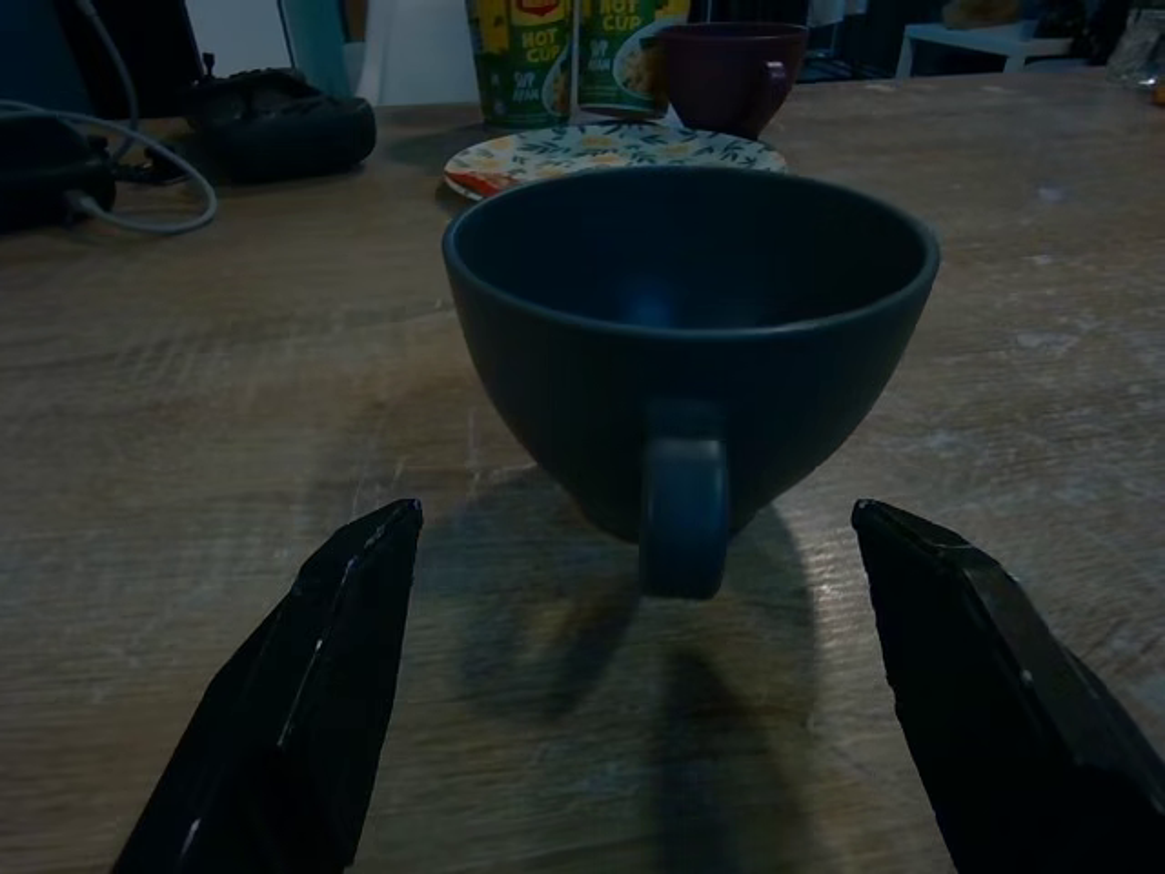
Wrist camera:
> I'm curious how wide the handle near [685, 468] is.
0.5in
